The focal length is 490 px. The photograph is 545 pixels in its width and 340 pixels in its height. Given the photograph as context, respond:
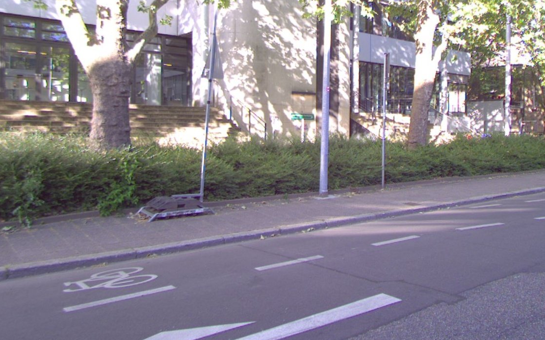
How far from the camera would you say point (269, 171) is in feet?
33.2

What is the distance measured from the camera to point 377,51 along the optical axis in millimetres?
29627

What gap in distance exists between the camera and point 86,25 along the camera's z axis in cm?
909

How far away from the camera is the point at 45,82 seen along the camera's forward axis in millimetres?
22792

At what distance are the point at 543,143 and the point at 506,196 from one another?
29.0 ft

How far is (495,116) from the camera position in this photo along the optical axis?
43.7 metres

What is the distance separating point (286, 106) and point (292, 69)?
4.90ft

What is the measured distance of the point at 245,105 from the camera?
19.1 meters

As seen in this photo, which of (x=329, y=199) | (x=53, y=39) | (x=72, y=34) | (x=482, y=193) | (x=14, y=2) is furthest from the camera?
(x=53, y=39)

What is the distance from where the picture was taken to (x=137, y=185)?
8.42m

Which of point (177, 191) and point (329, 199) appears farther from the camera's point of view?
point (329, 199)

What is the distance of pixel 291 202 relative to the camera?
384 inches

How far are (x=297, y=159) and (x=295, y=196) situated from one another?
1304mm

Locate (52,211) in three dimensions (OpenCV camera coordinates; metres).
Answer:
(-3.33, 0.60, 7.81)

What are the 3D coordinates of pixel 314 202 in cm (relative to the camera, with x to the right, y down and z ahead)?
(85, 61, 982)

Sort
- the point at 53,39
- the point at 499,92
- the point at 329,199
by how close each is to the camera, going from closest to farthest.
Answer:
the point at 329,199
the point at 53,39
the point at 499,92

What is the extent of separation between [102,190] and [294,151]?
5.43 meters

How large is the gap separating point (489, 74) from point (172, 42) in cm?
2999

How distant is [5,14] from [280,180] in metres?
14.2

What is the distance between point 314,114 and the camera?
20850 millimetres

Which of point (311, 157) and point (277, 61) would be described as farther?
point (277, 61)

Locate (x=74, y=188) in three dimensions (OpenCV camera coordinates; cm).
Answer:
(-308, 26, 797)

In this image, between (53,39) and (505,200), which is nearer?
(505,200)
